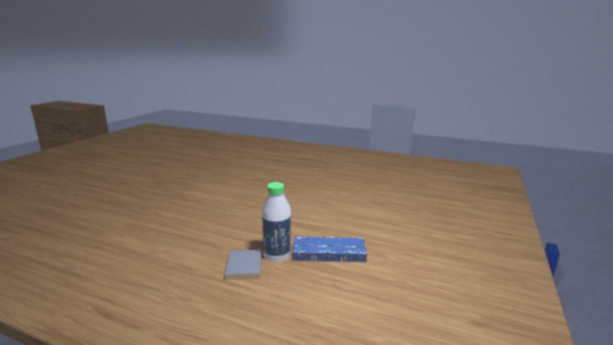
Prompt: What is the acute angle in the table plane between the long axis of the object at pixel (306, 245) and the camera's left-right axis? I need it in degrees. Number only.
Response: 2

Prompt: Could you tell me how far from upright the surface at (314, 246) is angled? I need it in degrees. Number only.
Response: 90

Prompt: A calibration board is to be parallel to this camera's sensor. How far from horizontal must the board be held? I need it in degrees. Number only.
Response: 70

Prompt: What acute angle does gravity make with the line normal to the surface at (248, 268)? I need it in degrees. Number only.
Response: 2

